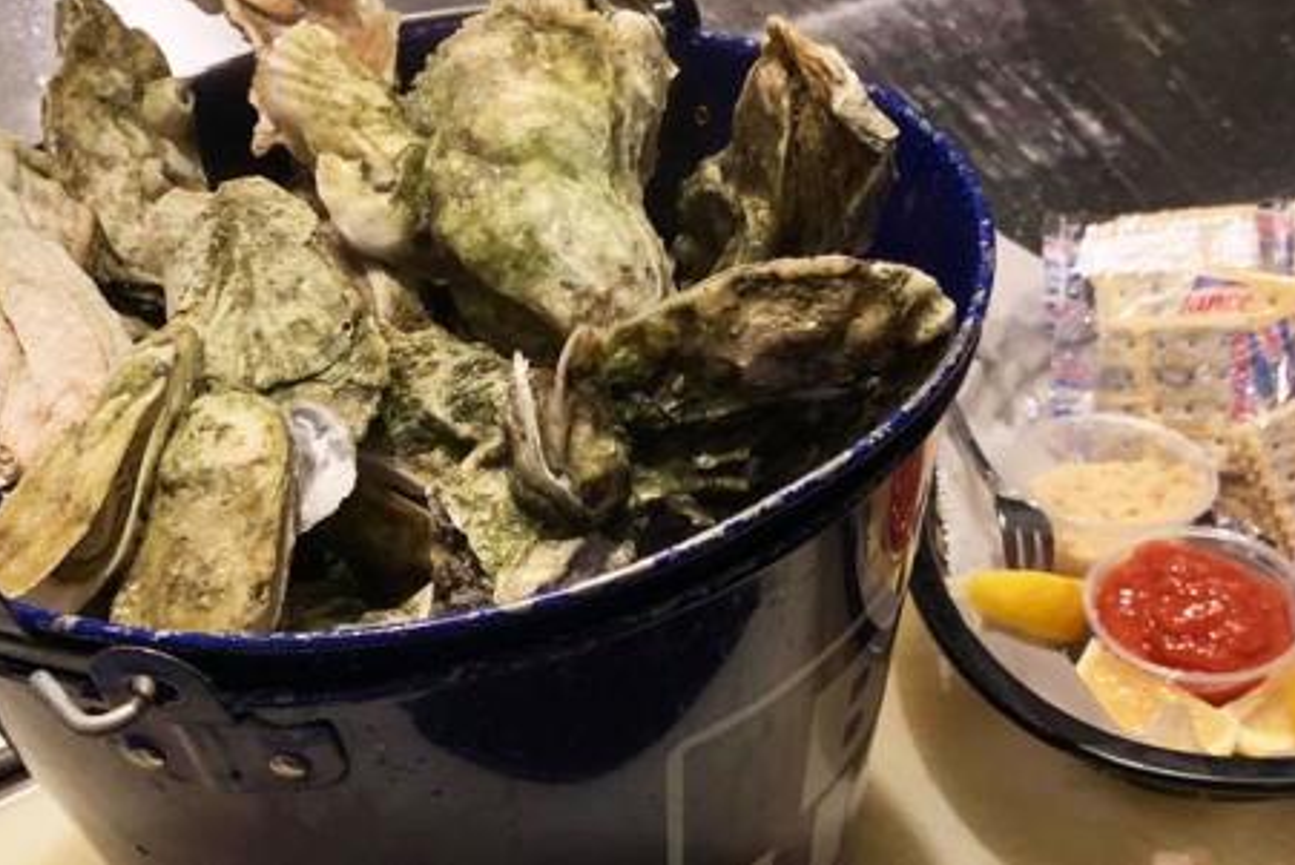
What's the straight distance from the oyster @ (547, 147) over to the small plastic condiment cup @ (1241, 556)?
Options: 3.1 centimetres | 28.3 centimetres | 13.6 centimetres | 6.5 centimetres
28.3 centimetres

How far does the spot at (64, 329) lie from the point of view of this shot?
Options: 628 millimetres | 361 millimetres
628 millimetres

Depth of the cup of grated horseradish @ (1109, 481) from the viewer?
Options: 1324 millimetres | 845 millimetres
845 millimetres

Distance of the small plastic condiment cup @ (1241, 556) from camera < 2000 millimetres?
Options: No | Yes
Yes

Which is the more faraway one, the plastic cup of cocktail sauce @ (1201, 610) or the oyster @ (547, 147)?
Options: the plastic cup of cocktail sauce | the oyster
the plastic cup of cocktail sauce

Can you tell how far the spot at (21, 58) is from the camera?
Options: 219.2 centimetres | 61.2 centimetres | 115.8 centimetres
115.8 centimetres

